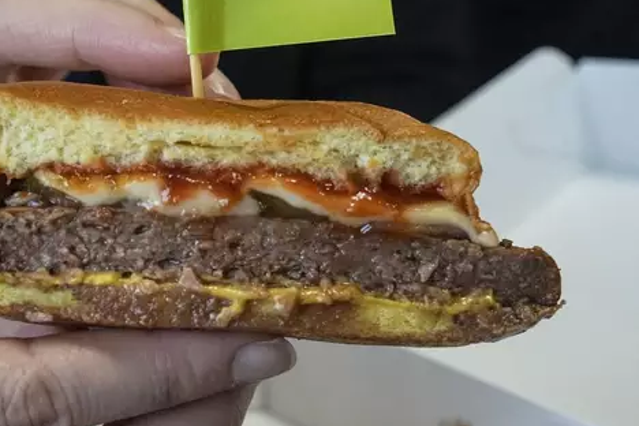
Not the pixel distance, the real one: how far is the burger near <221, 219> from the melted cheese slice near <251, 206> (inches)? 0.2 in
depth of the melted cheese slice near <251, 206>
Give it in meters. 0.211 m
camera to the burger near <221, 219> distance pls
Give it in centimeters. 20.9 cm
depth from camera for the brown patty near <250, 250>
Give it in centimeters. 20.8 cm
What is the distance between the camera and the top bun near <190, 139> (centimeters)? 20.5 cm
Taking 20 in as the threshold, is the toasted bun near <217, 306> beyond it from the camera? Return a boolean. false
